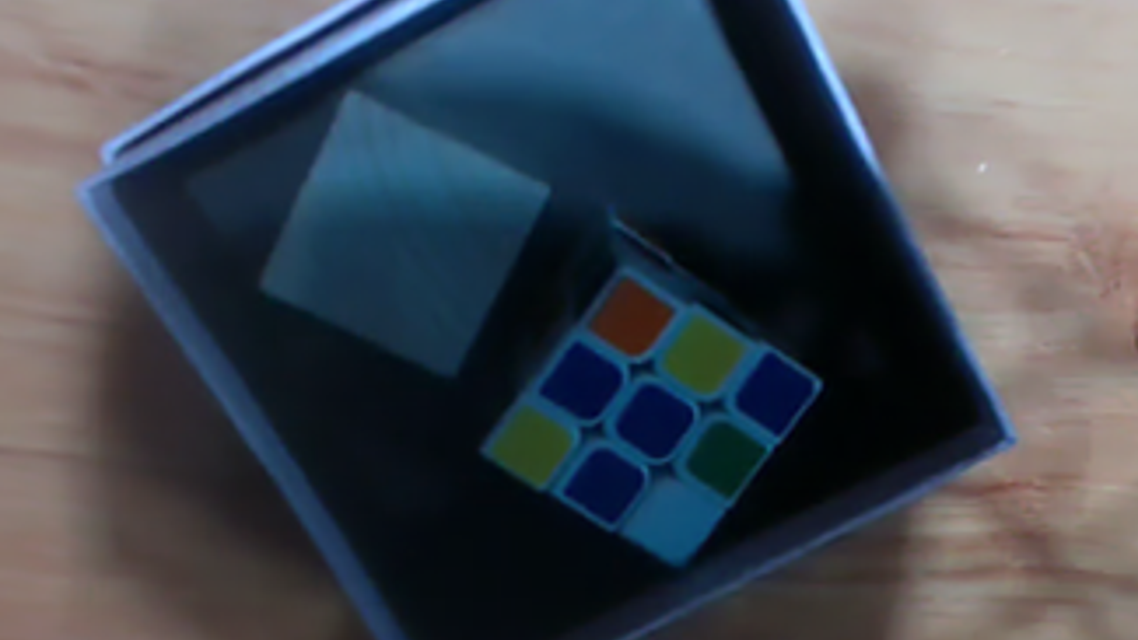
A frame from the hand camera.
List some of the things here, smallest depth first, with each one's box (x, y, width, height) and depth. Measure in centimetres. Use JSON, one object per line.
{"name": "white square block", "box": [259, 94, 291, 284], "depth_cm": 34.4}
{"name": "rubik's cube", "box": [483, 266, 340, 301], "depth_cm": 35.1}

